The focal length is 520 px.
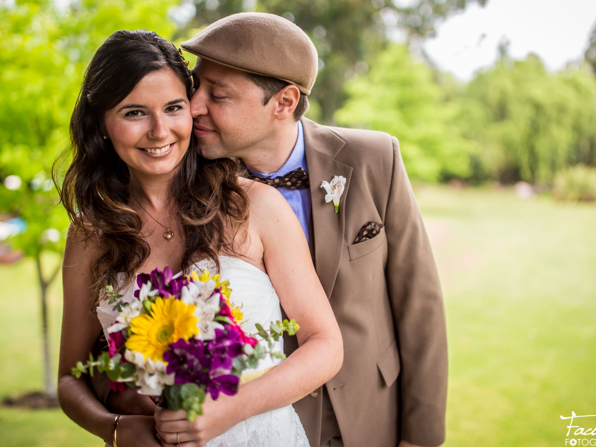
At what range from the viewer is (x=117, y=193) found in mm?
1939

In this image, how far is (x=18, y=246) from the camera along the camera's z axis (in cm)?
506

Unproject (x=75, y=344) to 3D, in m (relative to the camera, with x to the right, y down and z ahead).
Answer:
(-0.78, 0.42, 1.83)

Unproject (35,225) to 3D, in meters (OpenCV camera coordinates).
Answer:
(-2.55, 0.02, 5.08)

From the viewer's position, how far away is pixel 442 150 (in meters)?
16.0

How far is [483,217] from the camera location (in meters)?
16.3

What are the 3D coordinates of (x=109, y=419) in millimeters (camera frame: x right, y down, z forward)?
(-597, 619, 1658)

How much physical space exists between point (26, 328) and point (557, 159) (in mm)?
16796

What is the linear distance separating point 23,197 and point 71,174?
3719 mm

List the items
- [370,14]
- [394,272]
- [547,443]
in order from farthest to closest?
[370,14] → [547,443] → [394,272]

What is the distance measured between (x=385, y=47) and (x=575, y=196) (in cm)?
818

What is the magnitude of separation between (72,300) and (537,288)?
9928 millimetres

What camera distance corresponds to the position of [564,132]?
1757 cm

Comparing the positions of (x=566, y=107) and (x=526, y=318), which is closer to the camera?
(x=526, y=318)

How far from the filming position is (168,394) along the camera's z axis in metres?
1.26

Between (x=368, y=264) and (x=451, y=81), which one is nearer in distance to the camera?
(x=368, y=264)

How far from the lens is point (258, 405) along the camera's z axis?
60.7 inches

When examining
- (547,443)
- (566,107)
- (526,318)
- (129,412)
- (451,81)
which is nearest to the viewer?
(129,412)

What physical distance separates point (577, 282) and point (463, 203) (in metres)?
8.73

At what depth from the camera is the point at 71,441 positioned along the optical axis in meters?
5.18

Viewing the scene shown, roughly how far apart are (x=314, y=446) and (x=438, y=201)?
18430mm

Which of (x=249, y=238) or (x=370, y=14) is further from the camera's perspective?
(x=370, y=14)

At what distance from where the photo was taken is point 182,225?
1.86 metres
